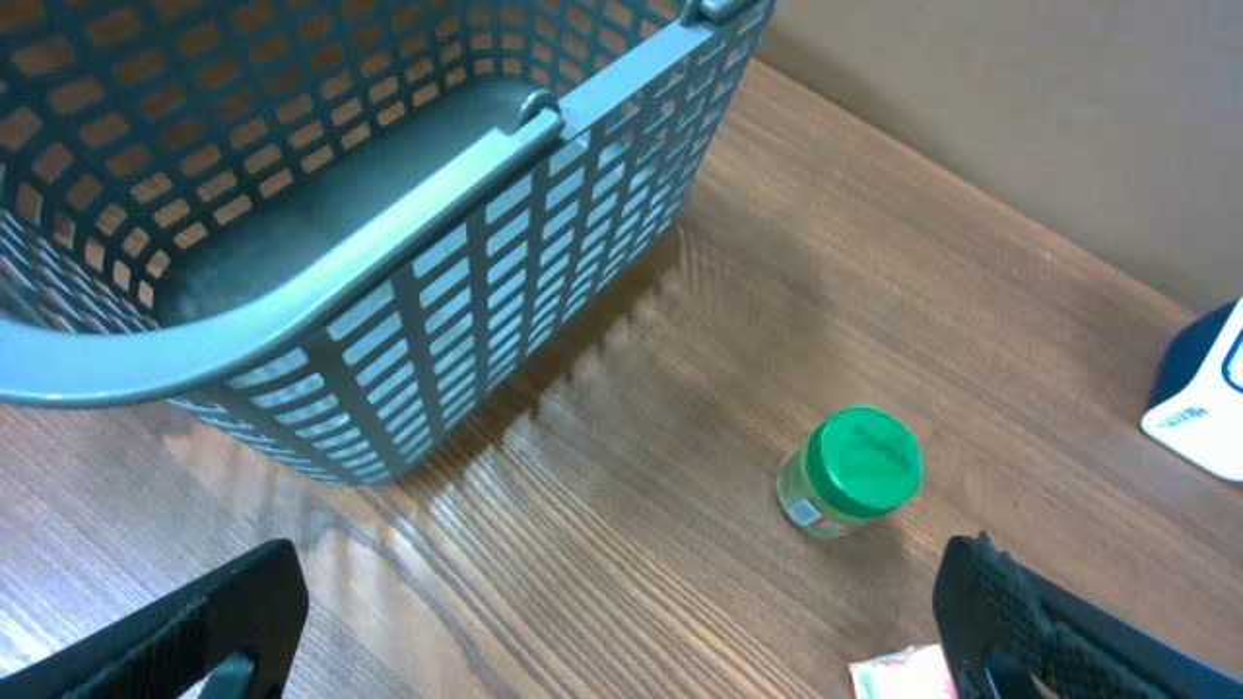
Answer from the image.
<question>To find the jar at [851, 474] in a copy of this photo flipped top-to-bottom, should you look on the left or right?</question>
<answer>Right.</answer>
<question>Measured horizontally, which side edge of the photo is a shorter distance from the jar at [851, 474]: right or left?</question>
<answer>Right.</answer>
